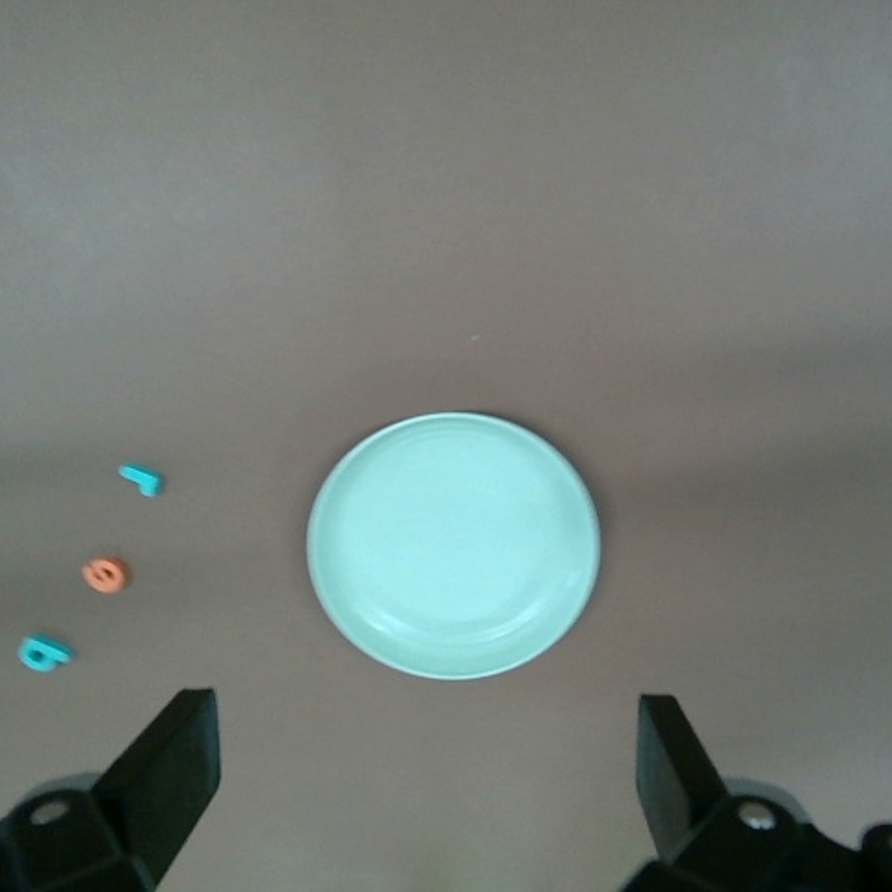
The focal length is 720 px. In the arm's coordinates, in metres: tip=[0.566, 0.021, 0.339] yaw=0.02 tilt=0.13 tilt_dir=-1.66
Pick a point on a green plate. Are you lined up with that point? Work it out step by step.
Green plate: pixel (454, 547)
Where the gripper would land: (467, 422)
Offset right in the picture ≈ -0.012 m
Offset up in the picture ≈ -0.094 m
Picture right, in the arm's axes = (cos(yaw), sin(yaw)) = (cos(0.02), sin(0.02)) = (1.000, 0.020)
Picture up, in the arm's axes = (-sin(yaw), cos(yaw)) = (-0.020, 1.000)
Move = offset right * picture right + offset up * picture up = -0.012 * (1.000, 0.020) + (-0.094) * (-0.020, 1.000) = (-0.010, -0.094) m
Goal = tip + move = (0.566, 0.021) + (-0.010, -0.094) = (0.556, -0.073) m
Length of the move = sqrt((-0.010)^2 + (-0.094)^2) = 0.095 m
Lined up (within 0.02 m)? 0.095 >= 0.02, so no
